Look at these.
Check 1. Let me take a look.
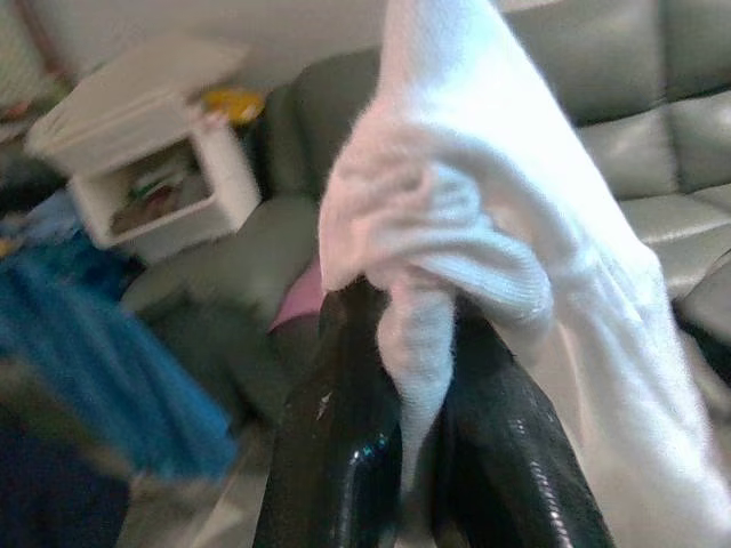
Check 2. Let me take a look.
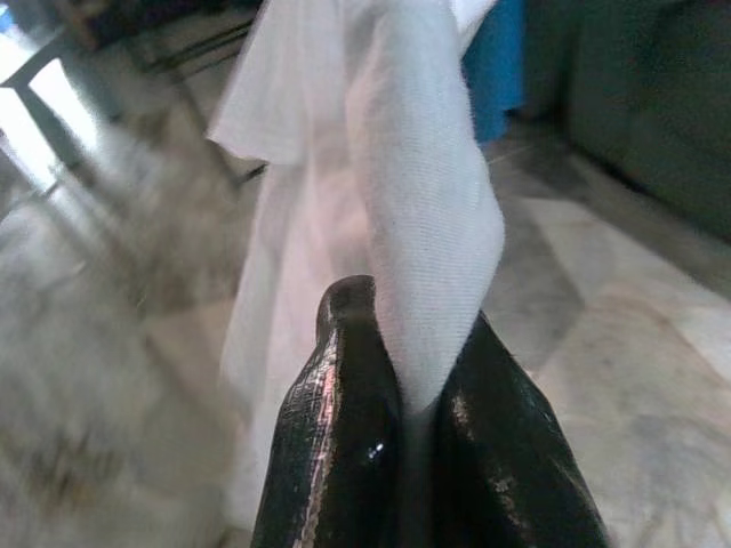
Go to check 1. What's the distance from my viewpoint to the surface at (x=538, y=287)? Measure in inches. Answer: 3.0
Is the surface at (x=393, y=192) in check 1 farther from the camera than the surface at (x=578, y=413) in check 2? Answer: No.
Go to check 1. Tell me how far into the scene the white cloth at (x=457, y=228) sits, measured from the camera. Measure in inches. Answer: 2.6
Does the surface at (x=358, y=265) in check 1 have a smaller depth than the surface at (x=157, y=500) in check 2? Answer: Yes.
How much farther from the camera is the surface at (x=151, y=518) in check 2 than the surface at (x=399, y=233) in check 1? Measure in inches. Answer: 28.7
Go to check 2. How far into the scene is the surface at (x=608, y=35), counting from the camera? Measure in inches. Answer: 35.5
